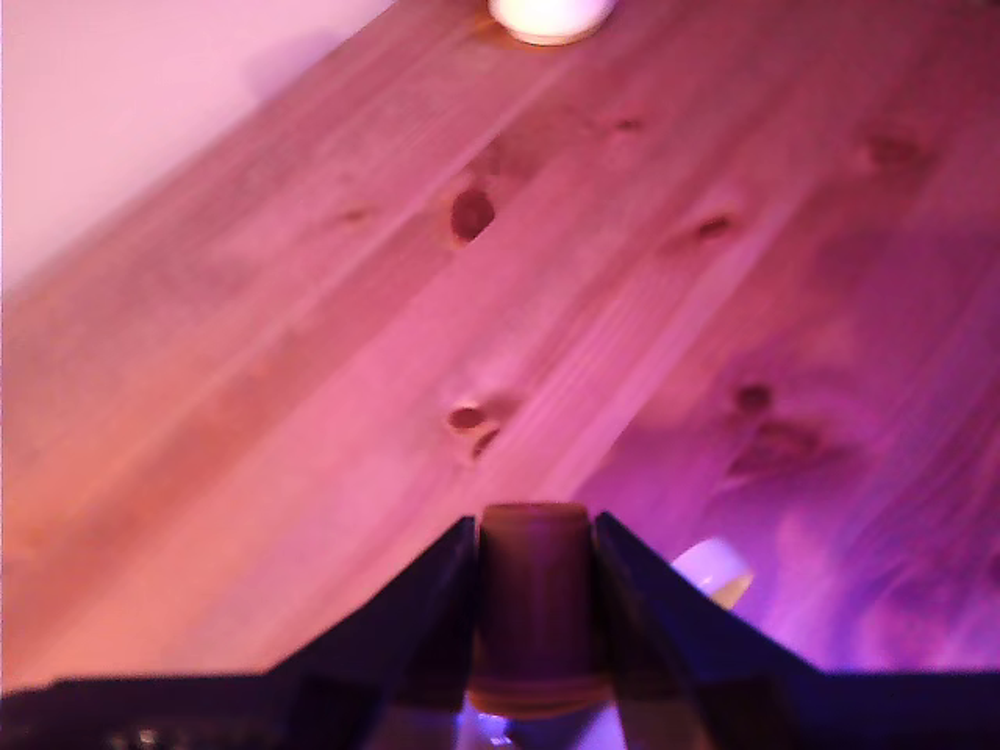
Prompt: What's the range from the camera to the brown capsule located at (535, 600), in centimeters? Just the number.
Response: 11.2

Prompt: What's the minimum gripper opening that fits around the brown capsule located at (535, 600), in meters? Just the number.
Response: 0.018

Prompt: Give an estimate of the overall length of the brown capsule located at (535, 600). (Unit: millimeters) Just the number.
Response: 34

